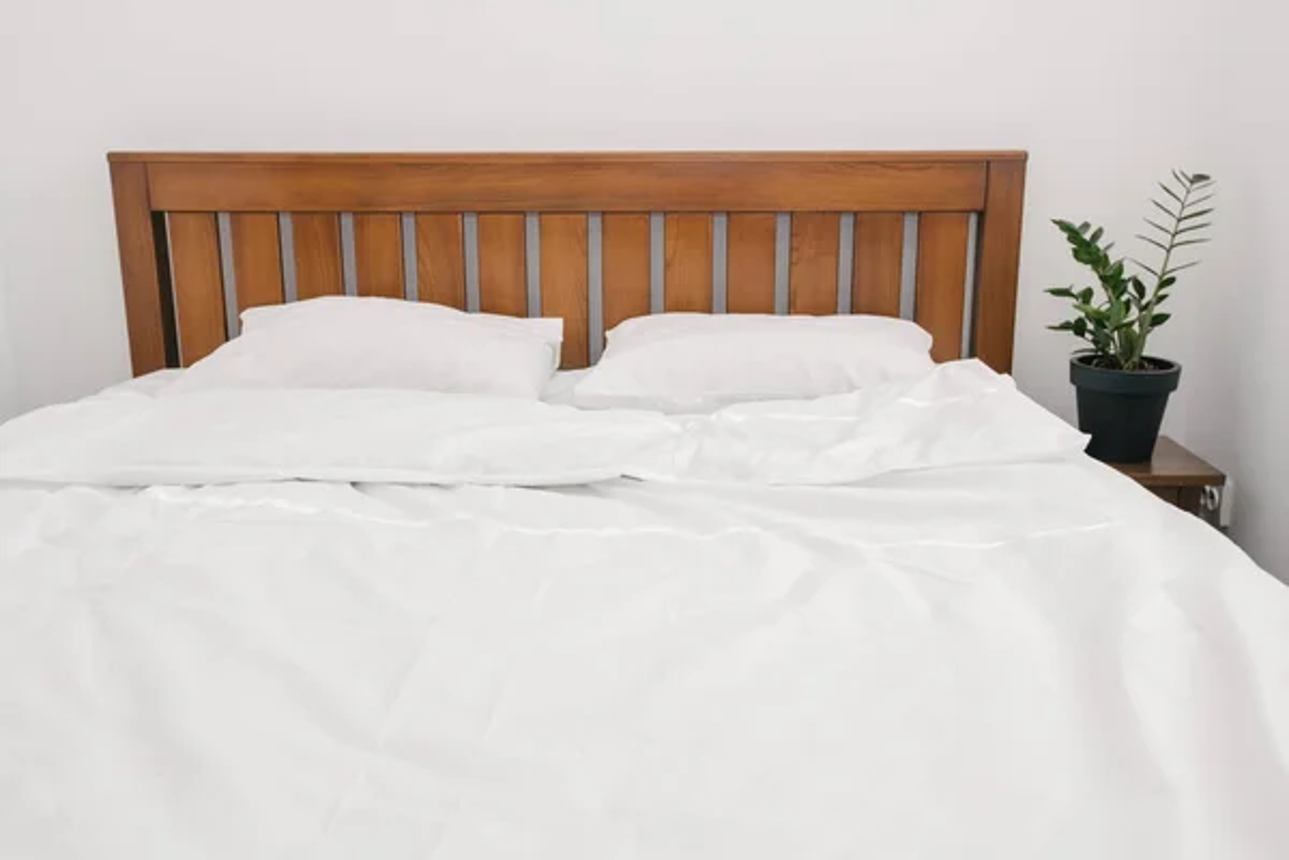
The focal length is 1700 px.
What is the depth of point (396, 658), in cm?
196.5
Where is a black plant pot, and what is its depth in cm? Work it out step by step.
Location: (1122, 407)
Edges: (1098, 459), (1148, 357)
Span in the image = sqrt((1148 - 1098)**2 + (459 - 357)**2) = 114 px
Real span ~ 19.6 cm
Depth = focal length * real span / span in the image = 1700 * 19.6 / 114 = 292.3 cm
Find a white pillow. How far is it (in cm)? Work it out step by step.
Location: (381, 349)
Edges: (166, 392), (557, 349)
Span in the image = sqrt((557 - 166)**2 + (392 - 349)**2) = 393 px
Real span ~ 67.8 cm
Depth = focal length * real span / span in the image = 1700 * 67.8 / 393 = 293.3 cm
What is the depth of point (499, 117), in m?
3.227
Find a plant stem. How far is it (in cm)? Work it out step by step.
Location: (1159, 287)
Edges: (1131, 368), (1186, 177)
Span in the image = sqrt((1186 - 1131)**2 + (368 - 177)**2) = 199 px
Real span ~ 34.9 cm
Depth = focal length * real span / span in the image = 1700 * 34.9 / 199 = 298.1 cm
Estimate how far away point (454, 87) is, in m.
3.215
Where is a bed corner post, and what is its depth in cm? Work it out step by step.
Location: (142, 267)
Edges: (125, 158), (155, 368)
Span in the image = sqrt((155 - 125)**2 + (368 - 158)**2) = 212 px
Real span ~ 40.0 cm
Depth = focal length * real span / span in the image = 1700 * 40.0 / 212 = 320.8 cm
